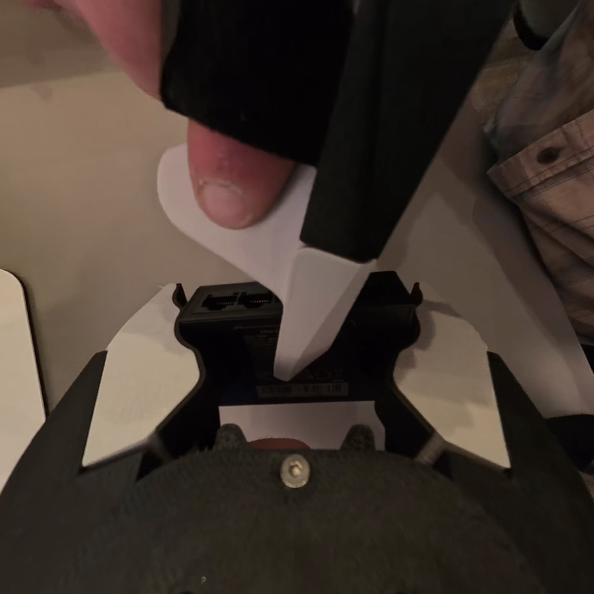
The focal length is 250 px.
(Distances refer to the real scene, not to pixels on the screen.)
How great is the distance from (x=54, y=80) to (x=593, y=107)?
1.566ft

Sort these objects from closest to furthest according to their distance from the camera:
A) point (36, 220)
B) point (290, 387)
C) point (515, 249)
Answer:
1. point (290, 387)
2. point (36, 220)
3. point (515, 249)

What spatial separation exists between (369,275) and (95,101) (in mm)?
331

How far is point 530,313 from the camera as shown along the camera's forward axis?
25.7 cm

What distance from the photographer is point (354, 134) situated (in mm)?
36

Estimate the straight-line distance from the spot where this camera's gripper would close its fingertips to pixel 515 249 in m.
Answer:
0.27

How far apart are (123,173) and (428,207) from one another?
30.8 cm

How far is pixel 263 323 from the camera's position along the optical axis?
0.09m

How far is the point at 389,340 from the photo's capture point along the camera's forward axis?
90 millimetres

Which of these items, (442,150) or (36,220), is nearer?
(36,220)

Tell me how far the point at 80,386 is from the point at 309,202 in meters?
0.08

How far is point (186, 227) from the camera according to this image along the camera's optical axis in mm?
67

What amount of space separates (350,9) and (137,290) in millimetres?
246

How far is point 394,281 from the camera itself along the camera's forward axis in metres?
0.09

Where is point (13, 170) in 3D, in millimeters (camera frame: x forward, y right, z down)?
(232, -264, -118)

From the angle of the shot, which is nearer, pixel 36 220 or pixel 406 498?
pixel 406 498

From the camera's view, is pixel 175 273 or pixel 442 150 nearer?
pixel 175 273

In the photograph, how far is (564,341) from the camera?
0.26 metres

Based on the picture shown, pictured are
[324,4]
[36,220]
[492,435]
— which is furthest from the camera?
[36,220]

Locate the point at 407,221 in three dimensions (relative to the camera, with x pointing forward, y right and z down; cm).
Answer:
(26.0, 11.5, -7.9)

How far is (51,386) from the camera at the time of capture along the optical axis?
210 millimetres

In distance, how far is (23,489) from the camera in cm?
5.0

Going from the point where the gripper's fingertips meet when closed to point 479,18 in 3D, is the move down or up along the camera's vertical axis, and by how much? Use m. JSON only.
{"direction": "up", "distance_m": 0.020}

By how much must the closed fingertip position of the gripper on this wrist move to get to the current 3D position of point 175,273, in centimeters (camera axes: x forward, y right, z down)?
(8.9, -11.4, -1.1)

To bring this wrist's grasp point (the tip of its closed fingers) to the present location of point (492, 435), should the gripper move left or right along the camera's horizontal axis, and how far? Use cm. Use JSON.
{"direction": "right", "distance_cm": 4.5}

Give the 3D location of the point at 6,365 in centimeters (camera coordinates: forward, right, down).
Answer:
(20.6, -24.0, 5.6)

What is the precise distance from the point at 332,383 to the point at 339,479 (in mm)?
57
